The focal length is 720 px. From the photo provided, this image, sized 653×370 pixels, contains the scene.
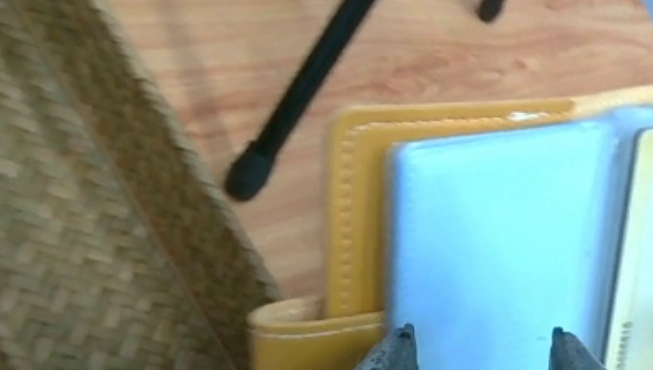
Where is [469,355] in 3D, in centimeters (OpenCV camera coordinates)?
(3.3, 3.9, 15.9)

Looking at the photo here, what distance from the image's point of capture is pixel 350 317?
0.148m

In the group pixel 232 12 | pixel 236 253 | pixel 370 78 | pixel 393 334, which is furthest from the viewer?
pixel 370 78

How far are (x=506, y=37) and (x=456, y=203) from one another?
1.418 feet

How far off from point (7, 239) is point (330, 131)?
0.657 feet

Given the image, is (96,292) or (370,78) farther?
(370,78)

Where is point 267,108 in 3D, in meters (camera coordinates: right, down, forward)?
(-0.028, -0.039, 0.397)

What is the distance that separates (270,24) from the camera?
0.426 metres

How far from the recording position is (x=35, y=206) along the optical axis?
1.025 feet

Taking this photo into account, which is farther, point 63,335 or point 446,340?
point 63,335

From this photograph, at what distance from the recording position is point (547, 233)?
0.533 ft

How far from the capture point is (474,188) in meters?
0.149

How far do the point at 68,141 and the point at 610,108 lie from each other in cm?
23.8

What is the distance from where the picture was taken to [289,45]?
0.426 m

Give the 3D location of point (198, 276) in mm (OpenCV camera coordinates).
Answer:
(-51, 38, 314)

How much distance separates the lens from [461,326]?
156 mm

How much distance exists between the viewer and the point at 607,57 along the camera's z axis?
0.623 m

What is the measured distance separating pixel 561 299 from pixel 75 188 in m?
0.221

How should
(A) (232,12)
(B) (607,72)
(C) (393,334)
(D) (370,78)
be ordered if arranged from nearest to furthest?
(C) (393,334) < (A) (232,12) < (D) (370,78) < (B) (607,72)

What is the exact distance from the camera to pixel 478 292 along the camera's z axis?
15.7cm

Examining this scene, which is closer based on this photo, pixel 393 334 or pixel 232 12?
pixel 393 334

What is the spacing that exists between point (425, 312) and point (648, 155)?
72 millimetres

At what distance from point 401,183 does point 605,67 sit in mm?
534
